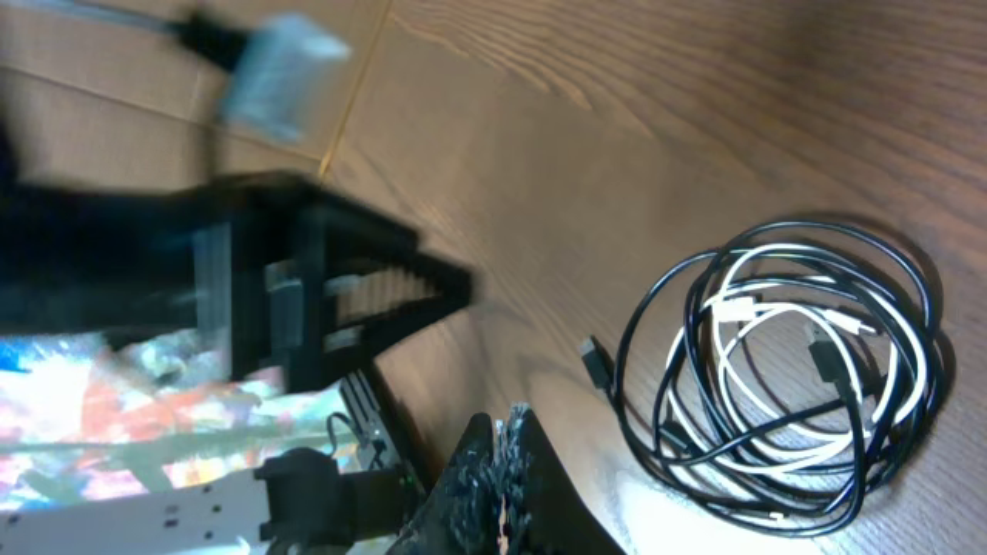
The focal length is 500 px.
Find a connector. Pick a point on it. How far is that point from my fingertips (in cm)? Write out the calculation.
Where the fingertips would meet: at (488, 459), depth ~ 9.5 cm
Connector: at (597, 361), depth ~ 37.5 cm
Ahead = object depth - fingertip depth = 37.5 - 9.5 = 28.0 cm
Right of the fingertips ~ 8.1 cm
Down from the fingertips ~ 3.0 cm
Straight-line distance = sqrt(ahead**2 + right**2 + down**2) = sqrt(28.0**2 + 8.1**2 + 3.0**2) = 29.3 cm
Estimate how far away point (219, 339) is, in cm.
16.6
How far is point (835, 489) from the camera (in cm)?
25.7
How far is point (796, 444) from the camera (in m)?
0.274
